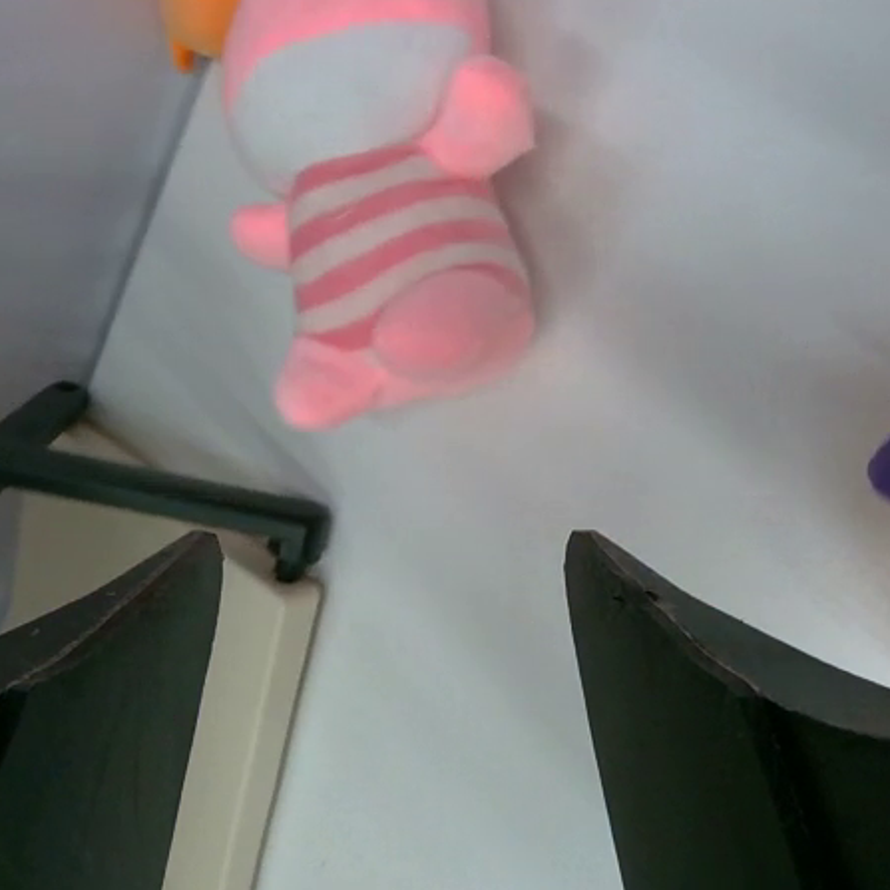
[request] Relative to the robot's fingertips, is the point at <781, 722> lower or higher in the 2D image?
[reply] Lower.
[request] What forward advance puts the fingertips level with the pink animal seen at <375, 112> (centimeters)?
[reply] Approx. 15.2 cm.
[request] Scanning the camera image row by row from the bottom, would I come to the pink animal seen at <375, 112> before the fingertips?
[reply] No.
